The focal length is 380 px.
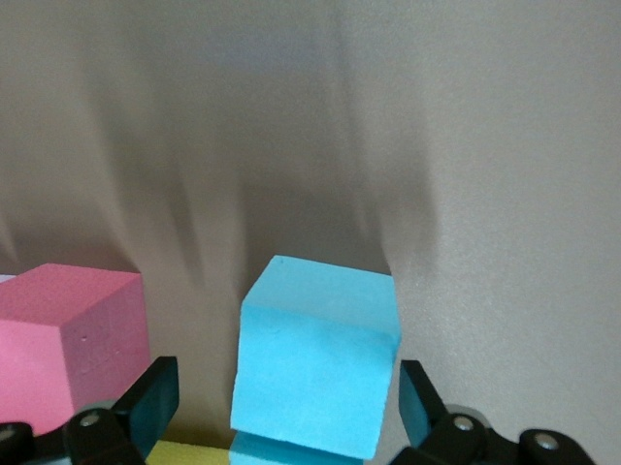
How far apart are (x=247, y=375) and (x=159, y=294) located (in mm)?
94

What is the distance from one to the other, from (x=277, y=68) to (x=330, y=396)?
14.1 centimetres

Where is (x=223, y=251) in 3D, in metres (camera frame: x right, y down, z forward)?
(-0.047, 0.008, 0.198)

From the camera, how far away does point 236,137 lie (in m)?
0.181

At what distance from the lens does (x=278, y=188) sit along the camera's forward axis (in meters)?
0.185

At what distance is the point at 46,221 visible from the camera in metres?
0.209

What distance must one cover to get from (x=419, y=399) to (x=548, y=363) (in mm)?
109

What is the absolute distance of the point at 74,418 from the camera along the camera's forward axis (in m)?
0.104

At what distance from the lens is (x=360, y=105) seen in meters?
0.169

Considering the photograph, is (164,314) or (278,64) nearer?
(278,64)

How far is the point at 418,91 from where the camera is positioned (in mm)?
164

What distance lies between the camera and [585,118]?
158mm

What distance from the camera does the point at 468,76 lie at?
0.525 feet

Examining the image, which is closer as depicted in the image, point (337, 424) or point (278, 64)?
point (337, 424)

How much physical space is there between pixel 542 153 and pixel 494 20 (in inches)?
2.35

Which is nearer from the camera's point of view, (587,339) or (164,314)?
(587,339)

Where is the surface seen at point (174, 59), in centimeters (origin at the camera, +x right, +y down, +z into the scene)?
(-6.5, -8.3, 17.5)

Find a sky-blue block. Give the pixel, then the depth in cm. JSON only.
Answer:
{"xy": [316, 362], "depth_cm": 13.8}
